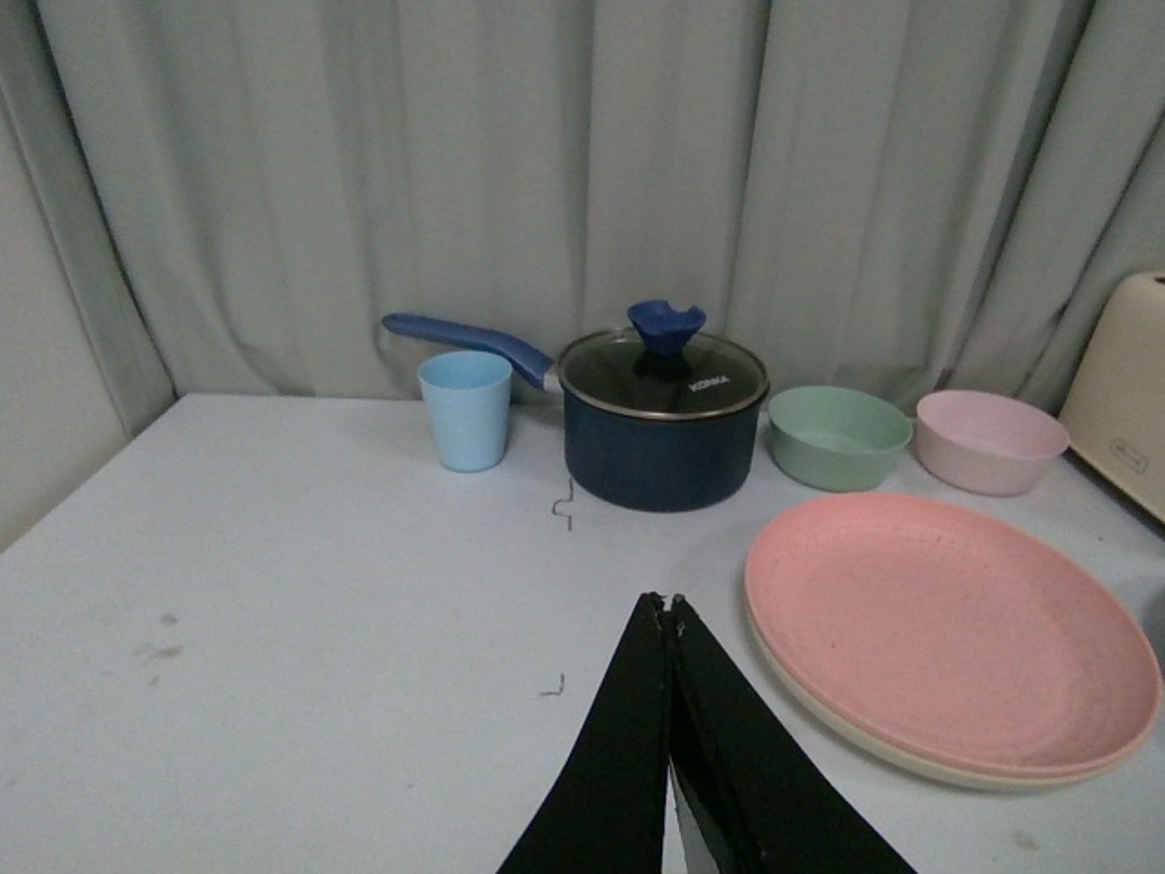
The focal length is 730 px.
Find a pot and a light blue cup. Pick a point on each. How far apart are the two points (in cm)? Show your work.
Pot: pixel (648, 459), depth ≈ 54.3 cm
Light blue cup: pixel (466, 405), depth ≈ 57.8 cm
Gap across the image ≈ 14.7 cm
Depth gap = 57.8 - 54.3 = 3.5 cm
Straight-line distance = √(gap across the image² + depth gap²) = √(14.7² + 3.5²) = 15.1 cm
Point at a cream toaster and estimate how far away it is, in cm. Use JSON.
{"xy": [1114, 408], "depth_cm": 60.1}
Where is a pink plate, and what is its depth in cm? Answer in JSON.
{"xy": [940, 636], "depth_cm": 44.5}
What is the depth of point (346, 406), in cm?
72.2
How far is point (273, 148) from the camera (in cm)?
56.7
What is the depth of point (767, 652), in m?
0.41
